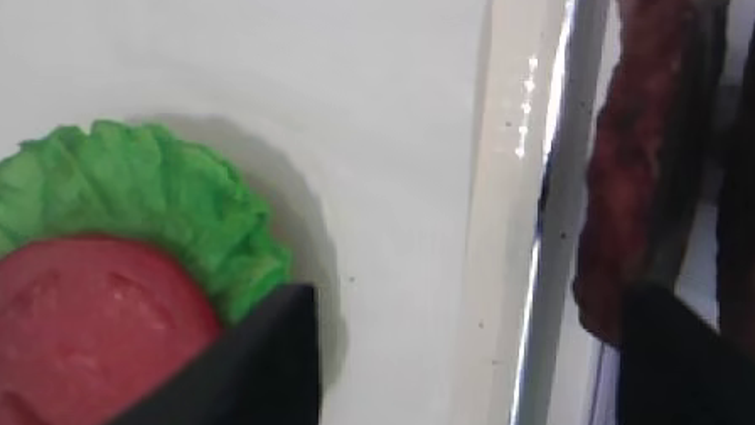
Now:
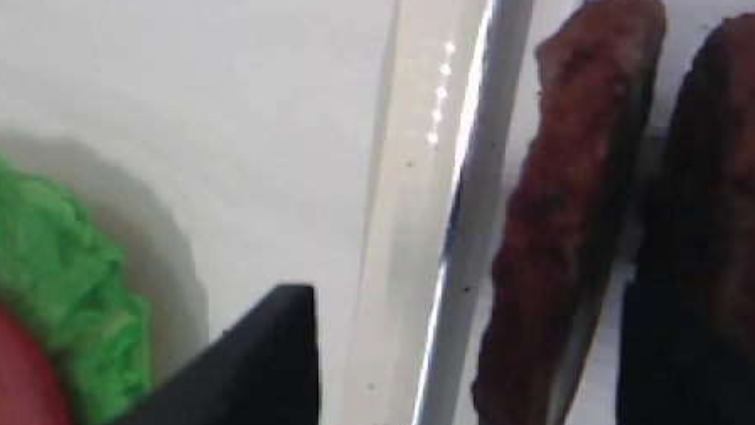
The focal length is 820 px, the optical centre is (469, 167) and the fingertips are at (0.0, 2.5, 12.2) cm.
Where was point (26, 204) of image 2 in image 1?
[187, 168]
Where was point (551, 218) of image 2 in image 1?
[634, 126]
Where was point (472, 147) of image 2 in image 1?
[563, 108]
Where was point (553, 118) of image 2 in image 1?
[632, 44]
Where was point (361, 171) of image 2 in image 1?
[465, 133]
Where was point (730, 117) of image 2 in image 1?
out of view
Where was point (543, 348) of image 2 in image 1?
[632, 236]
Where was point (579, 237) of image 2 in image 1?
[660, 141]
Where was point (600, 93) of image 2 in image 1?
[672, 20]
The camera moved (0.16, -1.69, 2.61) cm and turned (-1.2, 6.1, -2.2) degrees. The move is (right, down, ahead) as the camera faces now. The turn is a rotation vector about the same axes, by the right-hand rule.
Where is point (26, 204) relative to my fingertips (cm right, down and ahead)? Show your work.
In image 1: (187, 168)
Lens distortion: small
Without the rotation = (187, 168) rotated by (1.2, -6.1, 2.2) degrees = (86, 137)
Parallax in y = 137 − 204 = -67 px
Pixels from centre = 137 − 167 = -30 px
Depth = (focal length × move down − pixels from centre × move ahead) / parallax = (820 × (-1.69) − (-30) × 2.61) / (-67) = (-1385.8 − (-78.3)) / (-67) = -1307.5 / (-67) = 19.5 cm
Right of the camera = (x − centre x) × depth / focal length = (26 − 469) × 19.5 / 820 = -10.5 cm
Down from the camera = (y − centre y) × depth / focal length = (204 − 167) × 19.5 / 820 = 0.9 cm
Offset = (right, down, depth) − fingertips = (-10.5, 0.9, 19.5) − (0.0, 2.5, 12.2) = (-10.5, -1.6, 7.3) cm
If I closed now, would that point be between the fingertips? no
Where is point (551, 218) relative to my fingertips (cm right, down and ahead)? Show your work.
In image 1: (634, 126)
Lens distortion: small
Without the rotation = (634, 126) rotated by (1.2, -6.1, 2.2) degrees = (547, 114)
Parallax in y = 114 − 218 = -104 px
Pixels from centre = 114 − 167 = -53 px
Depth = (focal length × move down − pixels from centre × move ahead) / parallax = (820 × (-1.69) − (-53) × 2.61) / (-104) = (-1385.8 − (-138.33)) / (-104) = -1247.47 / (-104) = 12.0 cm
Right of the camera = (x − centre x) × depth / focal length = (551 − 469) × 12.0 / 820 = 1.2 cm
Down from the camera = (y − centre y) × depth / focal length = (218 − 167) × 12.0 / 820 = 0.7 cm
Offset = (right, down, depth) − fingertips = (1.2, 0.7, 12.0) − (0.0, 2.5, 12.2) = (1.2, -1.8, -0.2) cm
If I closed now, would that point be between the fingertips? maybe
